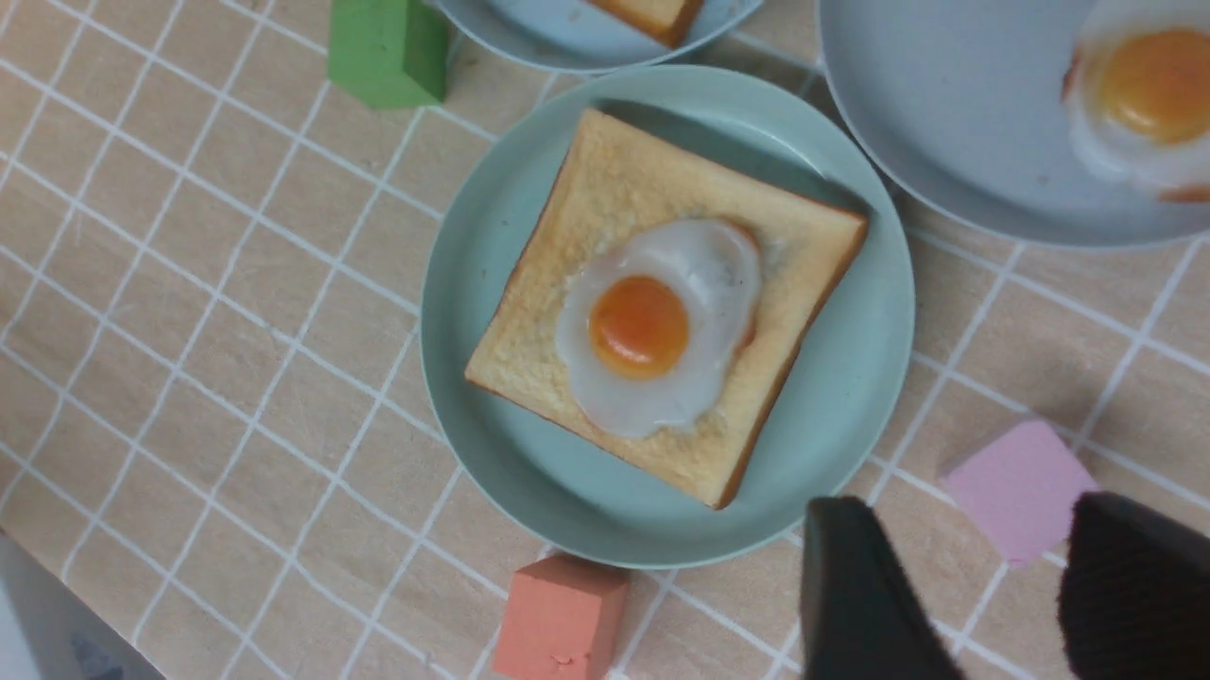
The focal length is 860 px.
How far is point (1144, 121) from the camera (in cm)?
28.9
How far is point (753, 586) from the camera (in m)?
0.317
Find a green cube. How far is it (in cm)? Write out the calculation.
Location: (388, 39)
Edges: (328, 54), (445, 54)
Span in the image = 445 - 328 = 117 px
Real span ≈ 4.7 cm
Depth = focal length * real span / span in the image = 860 * 4.7 / 117 = 34.5 cm
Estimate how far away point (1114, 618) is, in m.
0.095
